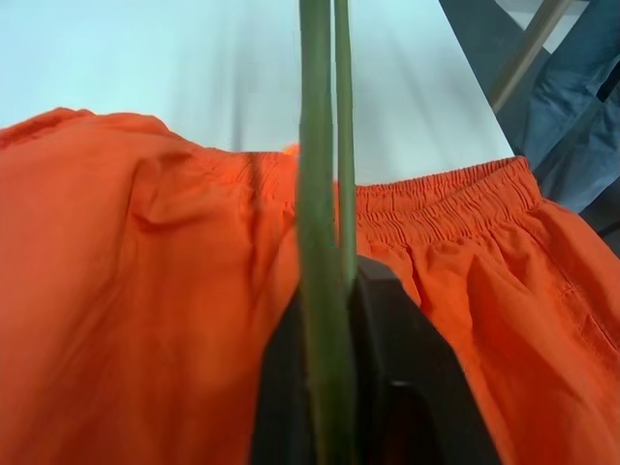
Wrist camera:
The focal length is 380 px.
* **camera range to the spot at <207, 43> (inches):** 11.6
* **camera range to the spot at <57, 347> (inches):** 4.5
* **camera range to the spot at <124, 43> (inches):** 10.9
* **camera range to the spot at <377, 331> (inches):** 2.6
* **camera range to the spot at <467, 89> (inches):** 12.3
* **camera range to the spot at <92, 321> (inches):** 4.9
